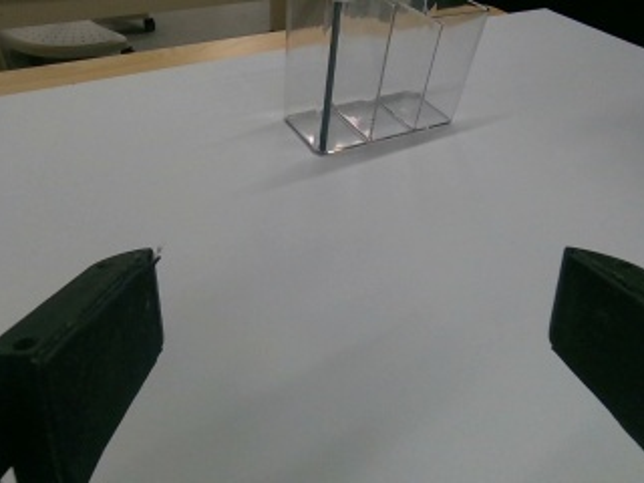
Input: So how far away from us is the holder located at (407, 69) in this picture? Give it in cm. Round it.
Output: 29 centimetres
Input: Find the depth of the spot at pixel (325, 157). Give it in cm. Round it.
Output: 30 centimetres
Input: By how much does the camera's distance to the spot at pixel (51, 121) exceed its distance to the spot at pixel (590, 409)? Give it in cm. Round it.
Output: 12 centimetres
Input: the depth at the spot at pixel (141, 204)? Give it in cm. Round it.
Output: 25 centimetres
